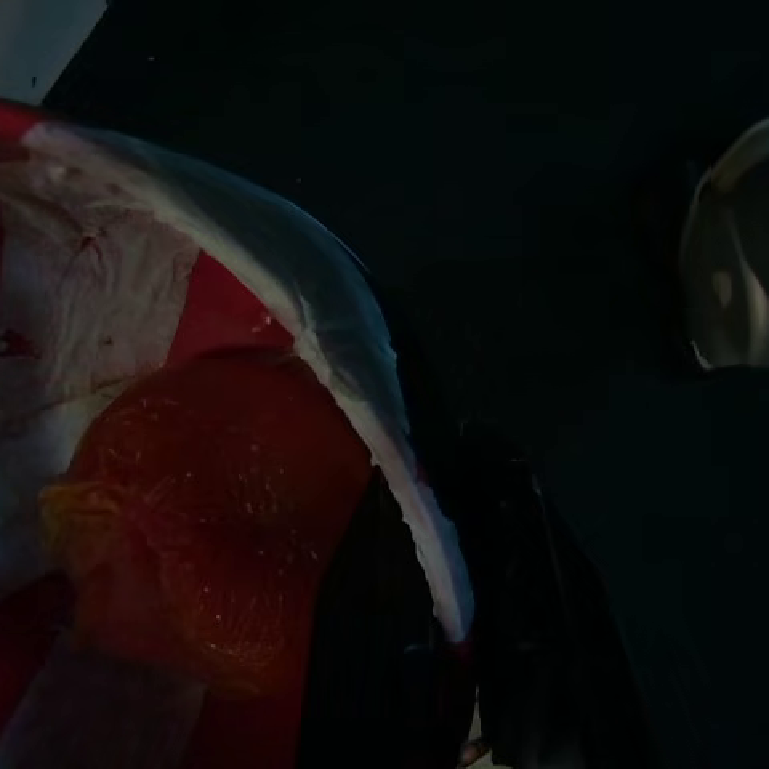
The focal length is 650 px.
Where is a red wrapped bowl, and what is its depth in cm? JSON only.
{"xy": [133, 483], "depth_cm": 10.6}
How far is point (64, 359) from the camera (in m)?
0.127
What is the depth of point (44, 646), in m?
0.124
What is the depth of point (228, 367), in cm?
11.0
